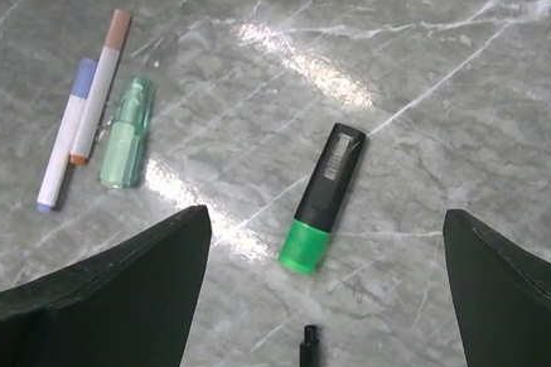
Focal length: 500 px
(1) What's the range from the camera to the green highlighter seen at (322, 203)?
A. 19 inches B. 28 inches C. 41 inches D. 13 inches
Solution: D
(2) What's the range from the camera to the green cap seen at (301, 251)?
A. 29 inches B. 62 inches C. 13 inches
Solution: C
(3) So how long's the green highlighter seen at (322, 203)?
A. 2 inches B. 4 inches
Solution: B
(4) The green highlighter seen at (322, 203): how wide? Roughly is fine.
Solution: 1 inch
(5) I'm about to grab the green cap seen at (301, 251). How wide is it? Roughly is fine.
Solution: 1 inch
